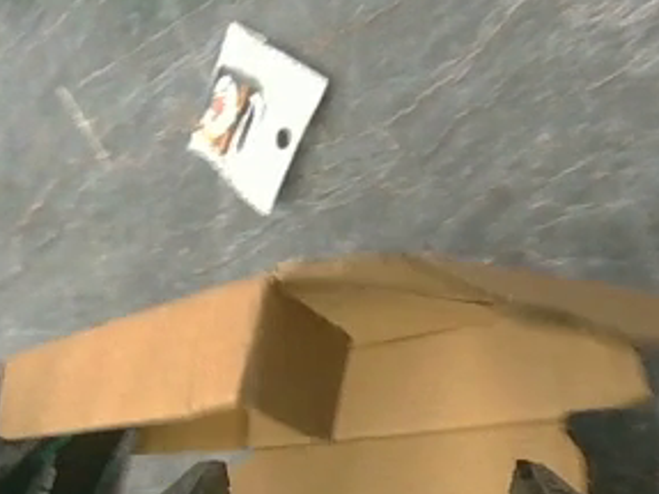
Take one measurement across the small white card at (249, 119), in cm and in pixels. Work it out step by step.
True size: about 5.1 cm
Edges: (223, 178), (281, 50)
Size in pixels = sqrt((281 - 223)^2 + (178 - 50)^2) = 141 px
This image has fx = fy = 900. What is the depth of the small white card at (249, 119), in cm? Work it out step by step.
Depth = focal length * true size / size in pixels = 900 * 5.1 / 141 = 32.6 cm
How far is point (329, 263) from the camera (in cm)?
15.0
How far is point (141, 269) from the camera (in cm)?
39.4
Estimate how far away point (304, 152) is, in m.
0.317
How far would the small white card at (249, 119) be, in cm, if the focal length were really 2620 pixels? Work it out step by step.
Depth = focal length * true size / size in pixels = 2620 * 5.1 / 141 = 94.8 cm
